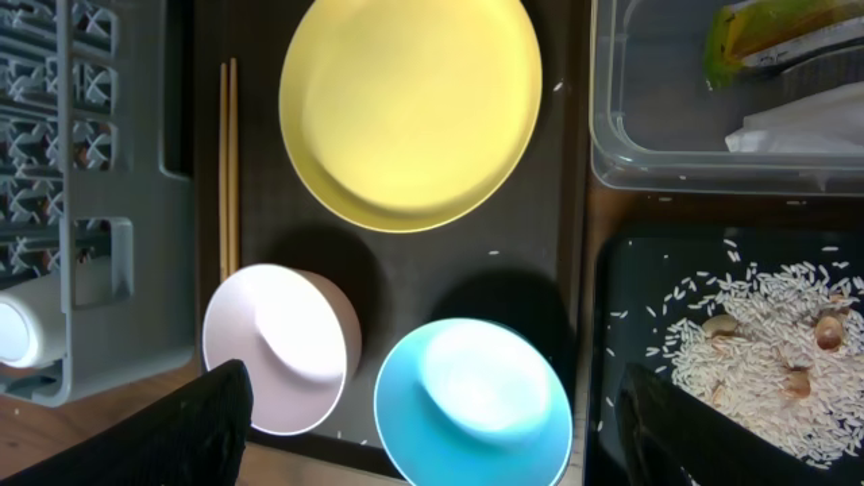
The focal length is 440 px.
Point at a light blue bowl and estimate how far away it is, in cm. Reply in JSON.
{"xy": [471, 397], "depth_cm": 29.7}
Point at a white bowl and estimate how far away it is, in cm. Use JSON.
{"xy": [281, 343], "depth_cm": 34.9}
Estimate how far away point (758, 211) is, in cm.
24.6
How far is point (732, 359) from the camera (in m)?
0.25
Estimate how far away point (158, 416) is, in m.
0.07
